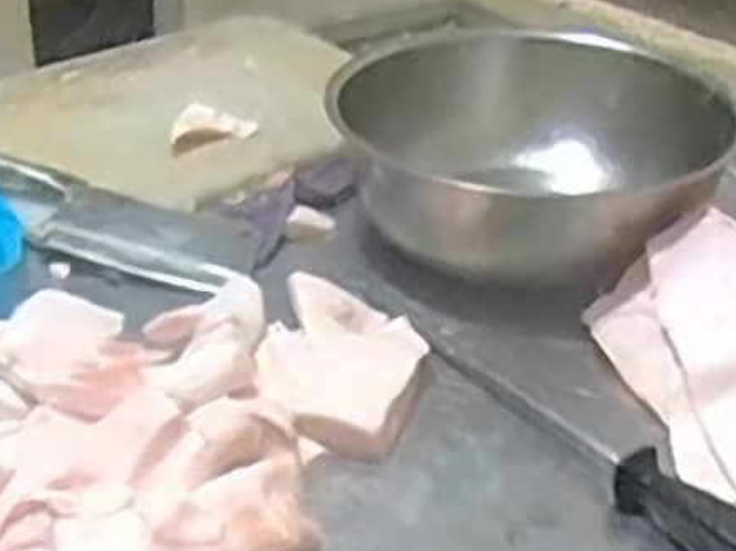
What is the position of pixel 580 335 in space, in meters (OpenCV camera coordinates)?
(0.155, 0.044, 0.935)

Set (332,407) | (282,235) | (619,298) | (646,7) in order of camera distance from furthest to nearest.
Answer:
(646,7) > (282,235) > (619,298) > (332,407)

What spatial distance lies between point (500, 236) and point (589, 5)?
1081 millimetres

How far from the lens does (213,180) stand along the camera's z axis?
1.127 metres

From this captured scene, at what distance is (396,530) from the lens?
2.523 feet

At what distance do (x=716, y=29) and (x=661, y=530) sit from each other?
121.9 centimetres

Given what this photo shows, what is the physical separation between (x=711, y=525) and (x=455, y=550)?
14.9 cm

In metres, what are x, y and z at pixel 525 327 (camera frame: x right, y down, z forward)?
(0.118, 0.039, 0.967)

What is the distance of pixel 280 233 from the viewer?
1066 mm

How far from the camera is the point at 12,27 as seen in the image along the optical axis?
2.592m

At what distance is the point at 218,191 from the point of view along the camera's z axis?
1116 millimetres

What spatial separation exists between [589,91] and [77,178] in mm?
446

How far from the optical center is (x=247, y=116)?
122.9 centimetres

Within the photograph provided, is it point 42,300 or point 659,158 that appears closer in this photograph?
point 42,300

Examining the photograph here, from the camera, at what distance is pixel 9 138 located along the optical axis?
3.704ft

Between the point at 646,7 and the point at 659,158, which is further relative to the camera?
the point at 646,7

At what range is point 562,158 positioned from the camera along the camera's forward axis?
1.156 meters

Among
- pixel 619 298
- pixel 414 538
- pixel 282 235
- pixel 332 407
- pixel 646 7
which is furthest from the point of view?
pixel 646 7

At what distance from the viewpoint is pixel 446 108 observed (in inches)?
44.26

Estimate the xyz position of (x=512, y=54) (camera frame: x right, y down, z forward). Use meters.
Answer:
(0.126, -0.193, 1.124)

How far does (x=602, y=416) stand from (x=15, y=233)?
475mm

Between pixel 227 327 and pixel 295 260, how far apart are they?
0.674 ft

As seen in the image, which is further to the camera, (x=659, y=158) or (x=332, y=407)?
(x=659, y=158)
